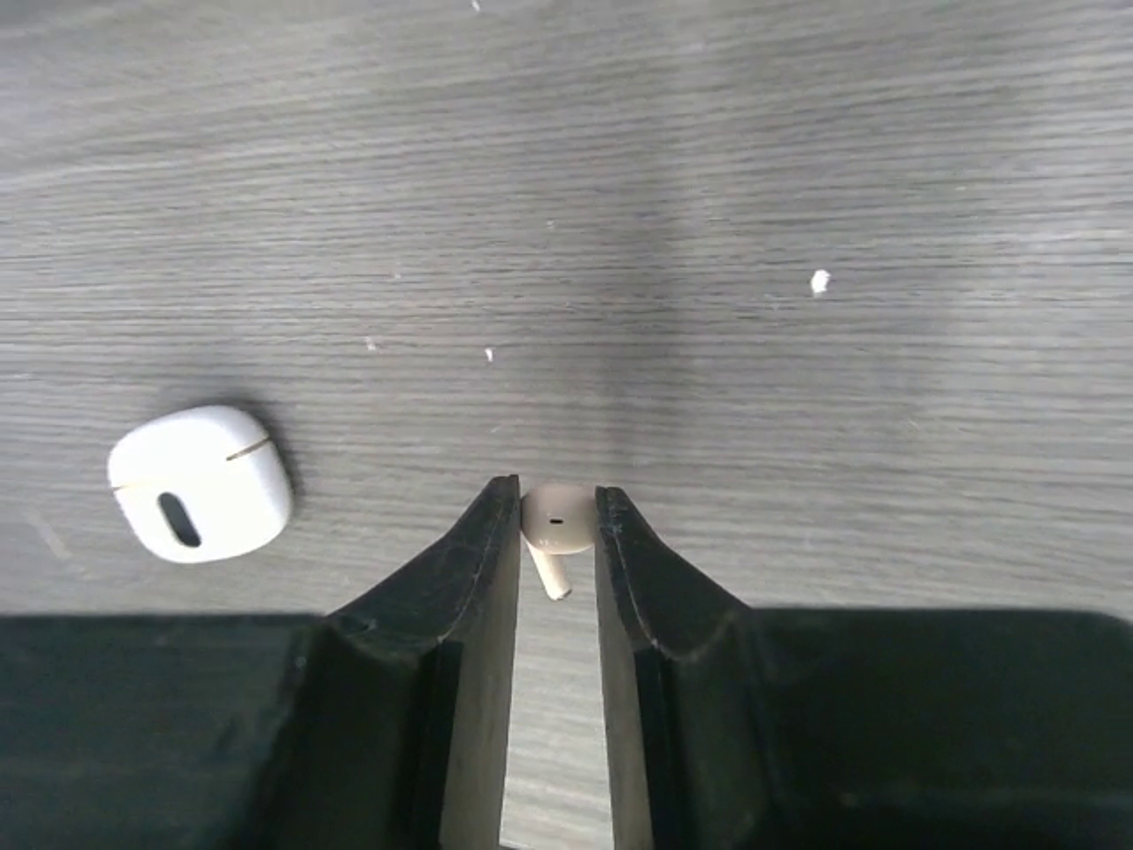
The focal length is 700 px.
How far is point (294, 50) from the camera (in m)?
0.17
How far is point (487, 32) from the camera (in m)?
0.15
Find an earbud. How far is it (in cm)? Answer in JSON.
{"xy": [556, 512], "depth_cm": 14.4}
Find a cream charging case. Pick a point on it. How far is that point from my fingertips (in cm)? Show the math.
Where the fingertips would meet: pixel (556, 507), depth ≈ 14.9 cm
Cream charging case: pixel (199, 479), depth ≈ 19.0 cm
Forward = object depth − fingertip depth = 19.0 − 14.9 = 4.1 cm
Right of the fingertips ≈ -9.9 cm
Down from the fingertips ≈ -0.3 cm
Straight-line distance = √(forward² + right² + down²) = √(4.1² + (-9.9)² + (-0.3)²) = 10.7 cm
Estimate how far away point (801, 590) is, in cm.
17.1
